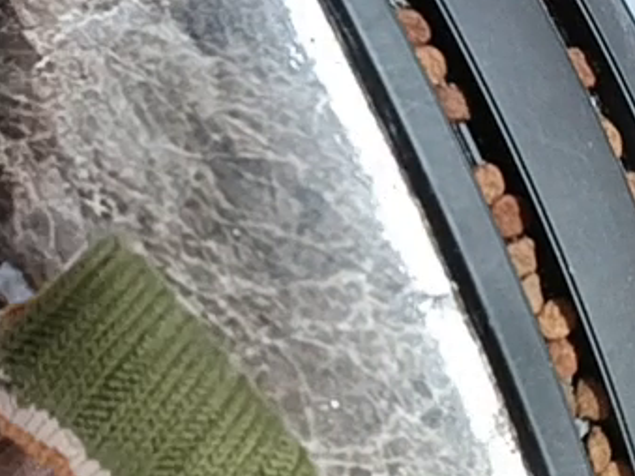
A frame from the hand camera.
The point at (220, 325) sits 11 centimeters from the camera.
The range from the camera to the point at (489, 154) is 12 centimeters.
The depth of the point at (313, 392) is 11 centimeters.
